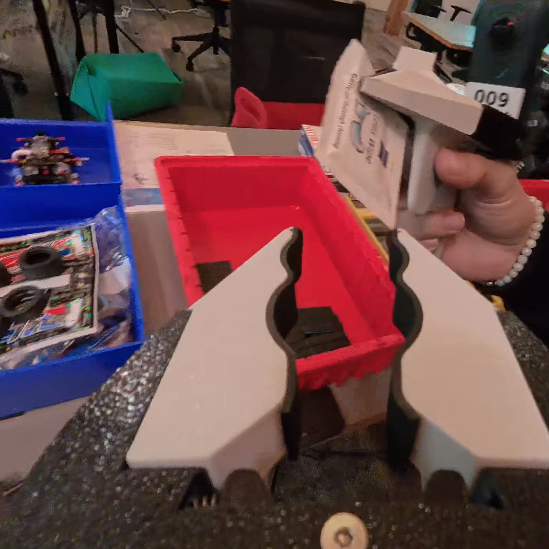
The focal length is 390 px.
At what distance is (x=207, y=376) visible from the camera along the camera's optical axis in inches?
3.22

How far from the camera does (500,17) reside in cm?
22.2

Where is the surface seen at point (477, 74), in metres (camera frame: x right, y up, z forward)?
(0.143, 0.140, 0.244)

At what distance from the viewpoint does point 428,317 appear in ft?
0.287

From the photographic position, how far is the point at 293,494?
3.660ft

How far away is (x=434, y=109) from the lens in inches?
6.09

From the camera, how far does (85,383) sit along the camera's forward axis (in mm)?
495

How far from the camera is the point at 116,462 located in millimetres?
69

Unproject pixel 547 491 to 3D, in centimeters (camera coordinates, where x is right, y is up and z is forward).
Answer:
(4.2, -3.3, 5.2)

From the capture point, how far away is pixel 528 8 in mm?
209

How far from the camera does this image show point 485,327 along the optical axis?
0.269 feet

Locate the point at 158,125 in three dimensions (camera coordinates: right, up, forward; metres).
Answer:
(-0.233, 0.326, 0.904)
